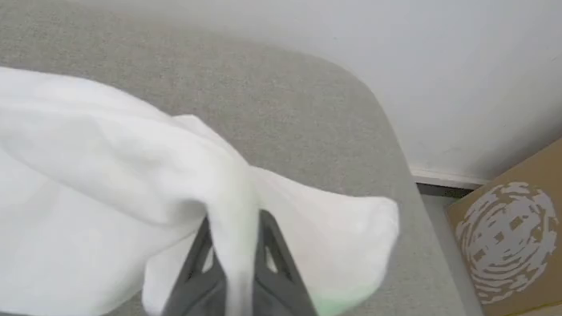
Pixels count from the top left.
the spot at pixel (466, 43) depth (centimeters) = 52.9
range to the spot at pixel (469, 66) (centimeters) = 56.6
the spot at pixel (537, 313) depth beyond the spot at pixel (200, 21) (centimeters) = 26.2
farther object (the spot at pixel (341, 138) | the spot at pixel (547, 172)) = spot at pixel (547, 172)
